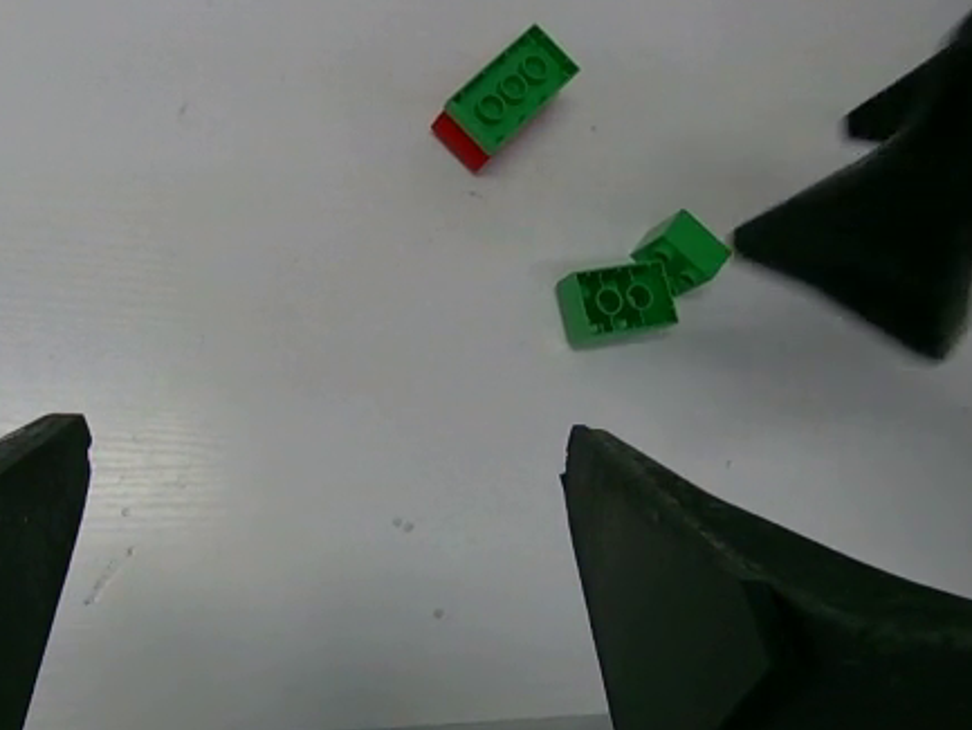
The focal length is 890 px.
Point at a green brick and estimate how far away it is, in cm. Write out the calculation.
Location: (503, 97)
Endpoints: (490, 65), (534, 113)
Size in pixels = √((534 - 490)² + (113 - 65)²) = 65 px
Physical size ≈ 3.0 cm
Distance from the camera = focal length · physical size / size in pixels = 890 · 3.0 / 65 = 41.1 cm
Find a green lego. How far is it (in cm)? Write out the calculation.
Location: (683, 245)
Endpoints: (653, 229), (710, 277)
Size in pixels = √((710 - 653)² + (277 - 229)²) = 75 px
Physical size ≈ 3.4 cm
Distance from the camera = focal length · physical size / size in pixels = 890 · 3.4 / 75 = 40.3 cm
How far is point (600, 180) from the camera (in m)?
0.441
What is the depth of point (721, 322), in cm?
43.7
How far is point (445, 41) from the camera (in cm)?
43.9
